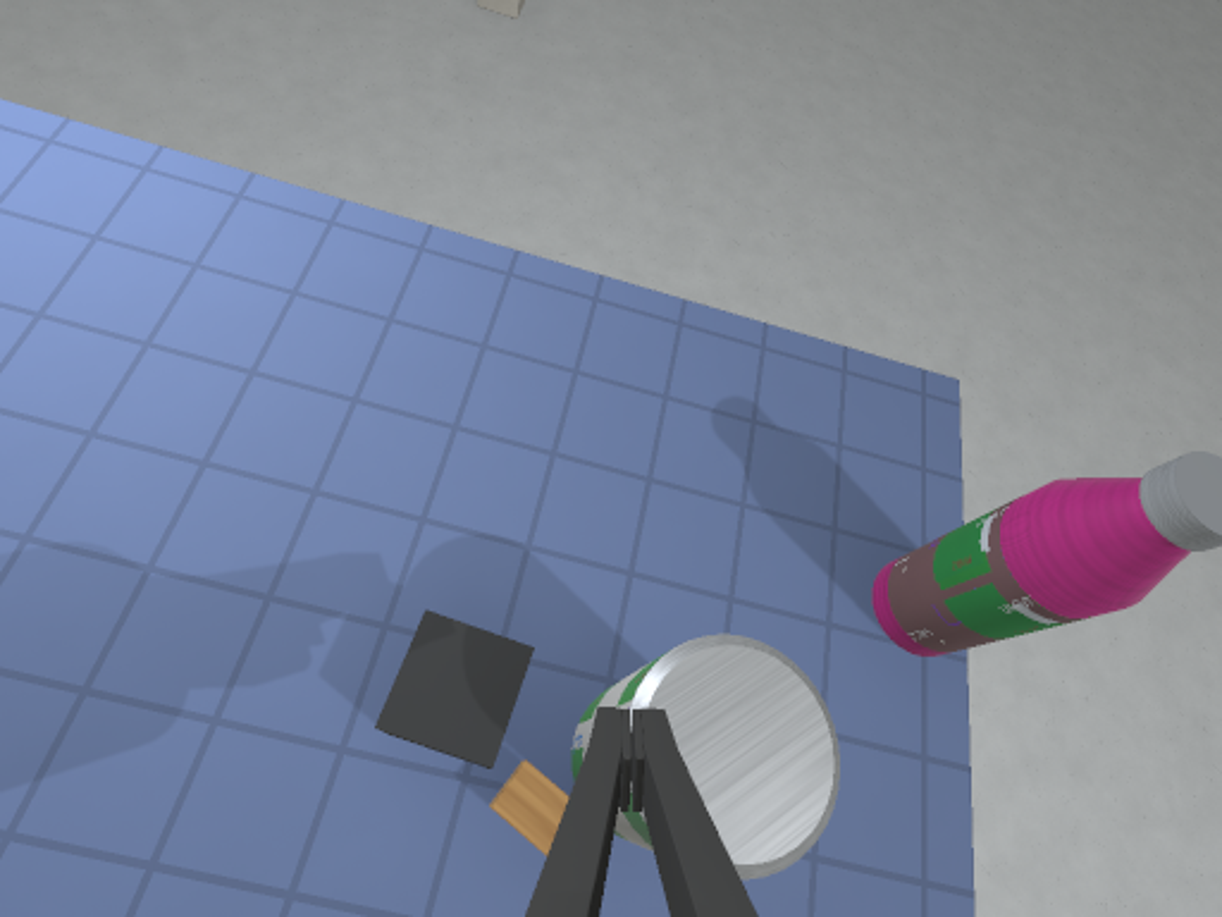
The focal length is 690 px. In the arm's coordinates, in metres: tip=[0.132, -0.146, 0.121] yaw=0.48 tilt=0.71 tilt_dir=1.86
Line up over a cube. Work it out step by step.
Cube: at (457, 688)
Spot straight below the gripper: (565, 749)
Error right in the image ≈ -0.049 m
Error up in the image ≈ 0.019 m
Image right, in the arm's axes = (cos(yaw), sin(yaw)) = (cos(0.48), sin(0.48)) = (0.887, 0.462)
Image up, in the arm's axes = (-sin(yaw), cos(yaw)) = (-0.462, 0.887)
Move = error right * image right + error up * image up = -0.049 * (0.887, 0.462) + 0.019 * (-0.462, 0.887) = (-0.052, -0.006) m
New position = tip + move = (0.132, -0.146) + (-0.052, -0.006) = (0.080, -0.152) m
Length of the move = sqrt((-0.052)^2 + (-0.006)^2) = 0.052 m
Lined up before moving (within 0.02 m)? 0.052 >= 0.02, so no
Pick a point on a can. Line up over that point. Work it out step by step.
Can: at (738, 746)
Spot straight below the gripper: (565, 749)
Error right in the image ≈ 0.034 m
Error up in the image ≈ -0.002 m
Image right, in the arm's axes = (cos(yaw), sin(yaw)) = (cos(0.48), sin(0.48)) = (0.887, 0.462)
Image up, in the arm's axes = (-sin(yaw), cos(yaw)) = (-0.462, 0.887)
Move = error right * image right + error up * image up = 0.034 * (0.887, 0.462) + (-0.002) * (-0.462, 0.887) = (0.031, 0.014) m
New position = tip + move = (0.132, -0.146) + (0.031, 0.014) = (0.163, -0.132) m
Length of the move = sqrt(0.031^2 + 0.014^2) = 0.034 m
Lined up before moving (within 0.02 m)? 0.034 >= 0.02, so no
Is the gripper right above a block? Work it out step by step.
Block: at (531, 805)
Spot straight below the gripper: (565, 749)
Error right in the image ≈ -0.016 m
Error up in the image ≈ -0.021 m
Image right, in the arm's axes = (cos(yaw), sin(yaw)) = (cos(0.48), sin(0.48)) = (0.887, 0.462)
Image up, in the arm's axes = (-sin(yaw), cos(yaw)) = (-0.462, 0.887)
Move = error right * image right + error up * image up = -0.016 * (0.887, 0.462) + (-0.021) * (-0.462, 0.887) = (-0.004, -0.026) m
New position = tip + move = (0.132, -0.146) + (-0.004, -0.026) = (0.128, -0.172) m
Length of the move = sqrt((-0.004)^2 + (-0.026)^2) = 0.026 m
Lined up (within 0.02 m)? 0.026 >= 0.02, so no
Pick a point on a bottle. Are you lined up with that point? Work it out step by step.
Bottle: at (1051, 557)
Spot straight below the gripper: (565, 749)
Error right in the image ≈ 0.160 m
Error up in the image ≈ 0.067 m
Image right, in the arm's axes = (cos(yaw), sin(yaw)) = (cos(0.48), sin(0.48)) = (0.887, 0.462)
Image up, in the arm's axes = (-sin(yaw), cos(yaw)) = (-0.462, 0.887)
Move = error right * image right + error up * image up = 0.160 * (0.887, 0.462) + 0.067 * (-0.462, 0.887) = (0.111, 0.133) m
New position = tip + move = (0.132, -0.146) + (0.111, 0.133) = (0.243, -0.013) m
Length of the move = sqrt(0.111^2 + 0.133^2) = 0.173 m
Lined up (within 0.02 m)? 0.173 >= 0.02, so no
